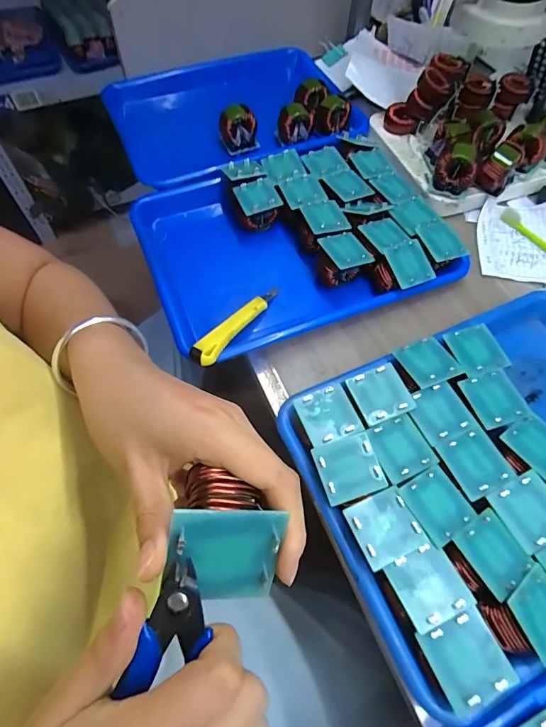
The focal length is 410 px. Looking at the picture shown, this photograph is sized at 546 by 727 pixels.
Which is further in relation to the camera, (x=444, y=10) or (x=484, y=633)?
(x=444, y=10)

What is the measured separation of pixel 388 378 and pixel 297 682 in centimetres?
31.6

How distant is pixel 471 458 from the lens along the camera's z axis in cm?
32.5

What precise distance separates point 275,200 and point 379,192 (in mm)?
126

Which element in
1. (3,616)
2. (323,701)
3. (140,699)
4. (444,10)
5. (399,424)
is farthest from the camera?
(444,10)

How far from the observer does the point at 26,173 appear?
1.348m

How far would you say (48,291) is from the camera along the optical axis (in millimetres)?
316

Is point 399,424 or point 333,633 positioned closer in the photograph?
point 399,424

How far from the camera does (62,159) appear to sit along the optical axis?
1.444 metres

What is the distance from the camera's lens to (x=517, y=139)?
504 millimetres

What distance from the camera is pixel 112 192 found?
57.97 inches

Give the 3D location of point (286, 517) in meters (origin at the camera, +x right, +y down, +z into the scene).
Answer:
(0.005, 0.062, 0.166)

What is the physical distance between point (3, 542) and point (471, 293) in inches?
18.88

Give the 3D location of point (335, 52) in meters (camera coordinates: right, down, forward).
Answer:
(0.107, -0.537, 0.707)

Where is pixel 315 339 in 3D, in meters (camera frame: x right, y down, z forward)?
(0.045, -0.025, 0.435)

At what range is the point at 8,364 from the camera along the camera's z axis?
0.224m

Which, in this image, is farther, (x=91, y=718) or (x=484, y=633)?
(x=484, y=633)

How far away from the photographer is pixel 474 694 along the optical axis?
25.0cm

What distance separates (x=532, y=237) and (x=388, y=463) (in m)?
0.381

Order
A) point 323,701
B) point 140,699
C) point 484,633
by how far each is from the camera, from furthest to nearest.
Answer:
point 323,701, point 484,633, point 140,699

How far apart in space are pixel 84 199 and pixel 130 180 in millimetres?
207

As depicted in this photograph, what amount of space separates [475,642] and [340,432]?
160 mm

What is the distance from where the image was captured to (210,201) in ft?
1.722
